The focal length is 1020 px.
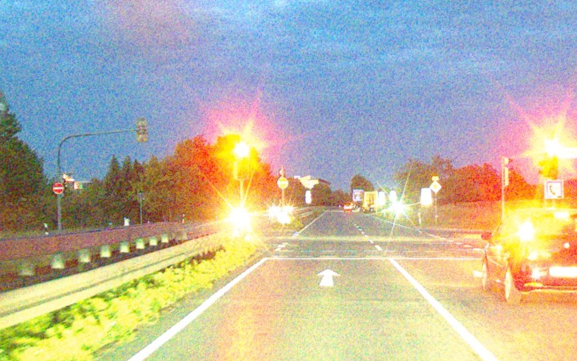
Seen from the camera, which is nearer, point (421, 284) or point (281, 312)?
point (281, 312)

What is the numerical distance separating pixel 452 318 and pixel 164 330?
3.82 m

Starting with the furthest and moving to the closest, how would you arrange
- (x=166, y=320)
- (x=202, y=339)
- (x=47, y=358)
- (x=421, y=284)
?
(x=421, y=284) → (x=166, y=320) → (x=202, y=339) → (x=47, y=358)

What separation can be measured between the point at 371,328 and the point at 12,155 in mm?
52760

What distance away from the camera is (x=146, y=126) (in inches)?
2400

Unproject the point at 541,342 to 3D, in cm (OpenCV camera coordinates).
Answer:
(290, 176, 1150)

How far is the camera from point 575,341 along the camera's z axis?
448 inches

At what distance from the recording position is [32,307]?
32.8ft

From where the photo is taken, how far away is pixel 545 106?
34756 millimetres

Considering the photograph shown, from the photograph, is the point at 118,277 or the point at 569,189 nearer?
the point at 118,277

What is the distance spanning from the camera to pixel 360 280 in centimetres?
2050

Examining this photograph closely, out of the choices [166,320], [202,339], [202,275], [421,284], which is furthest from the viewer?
[421,284]

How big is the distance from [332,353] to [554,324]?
3.82 metres

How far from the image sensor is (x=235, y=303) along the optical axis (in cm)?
1606

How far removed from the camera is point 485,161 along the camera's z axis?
34.9m

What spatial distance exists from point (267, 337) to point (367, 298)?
16.3ft

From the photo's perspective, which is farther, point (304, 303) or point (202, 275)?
point (202, 275)

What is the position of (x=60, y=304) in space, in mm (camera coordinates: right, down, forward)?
(-2397, 1245, 10939)

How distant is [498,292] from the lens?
1798 cm

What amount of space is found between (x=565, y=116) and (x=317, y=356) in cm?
2610

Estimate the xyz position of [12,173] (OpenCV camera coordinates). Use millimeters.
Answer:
(-16238, -404, 61639)

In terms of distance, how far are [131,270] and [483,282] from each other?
813cm

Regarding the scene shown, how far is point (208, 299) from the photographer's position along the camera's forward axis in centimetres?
1625
